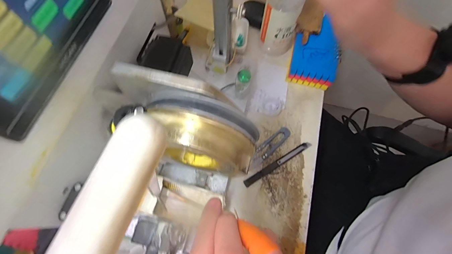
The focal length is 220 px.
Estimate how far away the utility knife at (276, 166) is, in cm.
36.2
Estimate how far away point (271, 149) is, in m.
0.368
